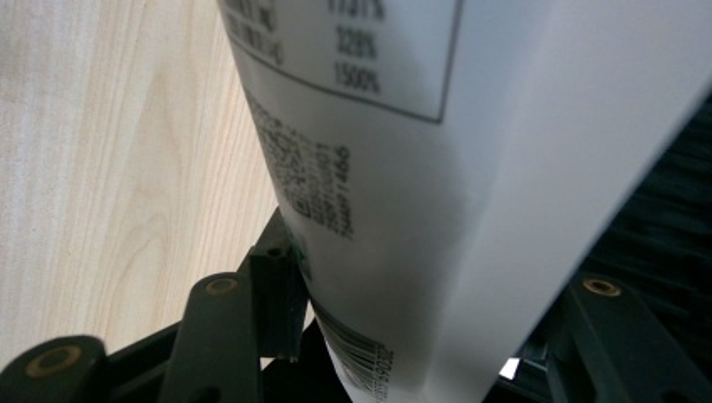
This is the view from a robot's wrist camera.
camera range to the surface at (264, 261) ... 7.8 cm
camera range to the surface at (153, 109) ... 17.4 cm
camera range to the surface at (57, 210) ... 14.8 cm
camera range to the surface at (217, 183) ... 23.5 cm
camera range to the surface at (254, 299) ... 6.9 cm
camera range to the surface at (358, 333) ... 7.9 cm
